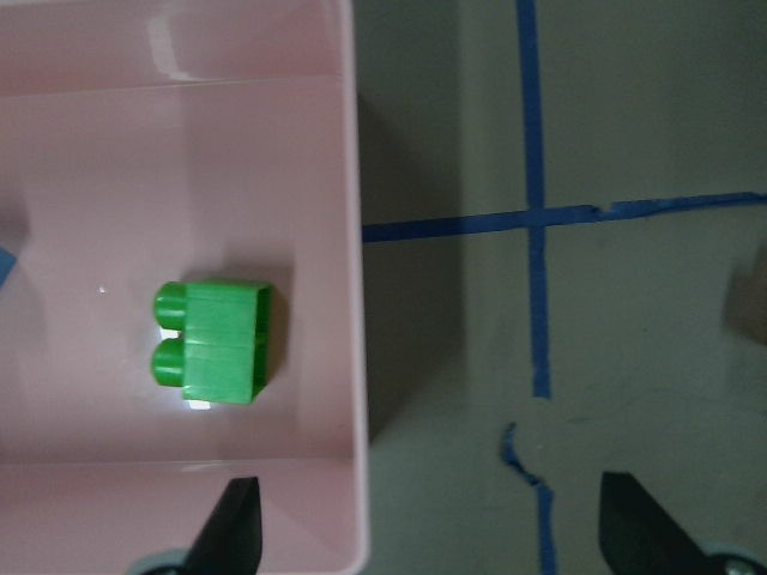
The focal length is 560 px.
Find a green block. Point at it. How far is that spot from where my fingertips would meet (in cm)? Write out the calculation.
Where the fingertips would meet: pixel (426, 488), depth ≈ 16.0 cm
Green block: pixel (217, 359), depth ≈ 29.5 cm
Ahead = object depth − fingertip depth = 29.5 − 16.0 = 13.5 cm
Right of the fingertips ≈ -10.1 cm
Down from the fingertips ≈ -1.9 cm
Total distance = √(ahead² + right² + down²) = √(13.5² + (-10.1)² + (-1.9)²) = 17.0 cm
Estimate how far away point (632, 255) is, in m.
0.314
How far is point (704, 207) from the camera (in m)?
0.309
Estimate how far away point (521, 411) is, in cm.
32.7
